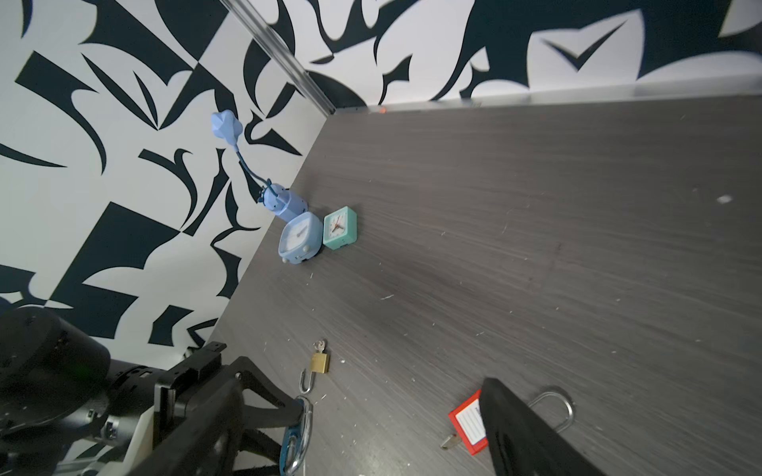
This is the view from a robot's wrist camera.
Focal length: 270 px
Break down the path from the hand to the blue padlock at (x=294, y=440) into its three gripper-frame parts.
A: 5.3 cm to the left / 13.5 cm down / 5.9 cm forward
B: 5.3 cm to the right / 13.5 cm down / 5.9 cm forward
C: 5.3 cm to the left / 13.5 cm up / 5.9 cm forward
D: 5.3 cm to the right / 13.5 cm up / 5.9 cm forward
A: 5.3 cm to the left / 13.5 cm down / 5.9 cm forward
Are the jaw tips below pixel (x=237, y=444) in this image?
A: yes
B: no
B: no
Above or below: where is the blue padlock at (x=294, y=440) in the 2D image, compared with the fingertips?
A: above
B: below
B: below
